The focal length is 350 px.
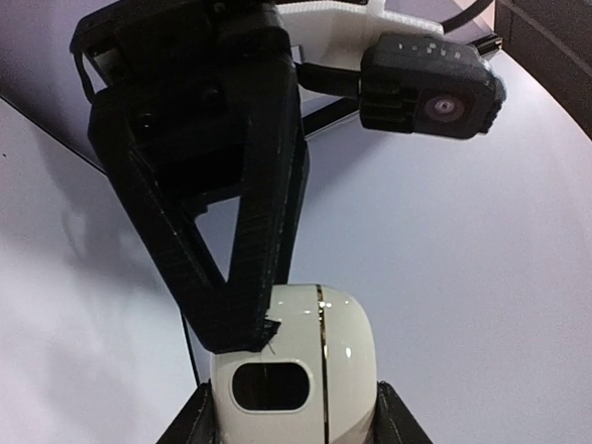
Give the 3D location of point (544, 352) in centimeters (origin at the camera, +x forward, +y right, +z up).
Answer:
(43.6, 40.6, -21.2)

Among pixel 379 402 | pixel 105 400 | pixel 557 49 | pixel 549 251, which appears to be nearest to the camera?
pixel 379 402

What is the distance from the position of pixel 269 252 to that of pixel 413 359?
52.3cm

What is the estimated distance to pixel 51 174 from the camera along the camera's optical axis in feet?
1.536

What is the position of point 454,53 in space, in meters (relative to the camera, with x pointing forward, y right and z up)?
(0.103, 0.056, 0.059)

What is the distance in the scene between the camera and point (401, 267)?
589mm

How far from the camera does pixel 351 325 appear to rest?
0.278ft

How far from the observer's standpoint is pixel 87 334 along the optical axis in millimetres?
403

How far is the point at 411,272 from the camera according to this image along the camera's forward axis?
57.8 centimetres

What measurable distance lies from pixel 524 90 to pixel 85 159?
3.101 ft

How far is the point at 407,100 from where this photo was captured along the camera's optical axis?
11.7 centimetres

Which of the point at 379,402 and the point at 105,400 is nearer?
the point at 379,402

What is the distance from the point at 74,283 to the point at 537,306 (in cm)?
73.0

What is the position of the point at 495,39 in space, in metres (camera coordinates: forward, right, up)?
(0.654, 0.479, 0.438)

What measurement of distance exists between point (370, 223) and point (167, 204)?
577mm

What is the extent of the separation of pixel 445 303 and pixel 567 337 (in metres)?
0.232

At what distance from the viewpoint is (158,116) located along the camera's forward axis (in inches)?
3.77

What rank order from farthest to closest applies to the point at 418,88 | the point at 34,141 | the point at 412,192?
the point at 412,192
the point at 34,141
the point at 418,88

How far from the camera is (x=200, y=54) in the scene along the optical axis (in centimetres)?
9.2

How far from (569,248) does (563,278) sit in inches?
2.20

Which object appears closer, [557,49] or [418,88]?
[418,88]

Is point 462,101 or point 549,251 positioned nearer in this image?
point 462,101

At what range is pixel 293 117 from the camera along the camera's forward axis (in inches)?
3.84
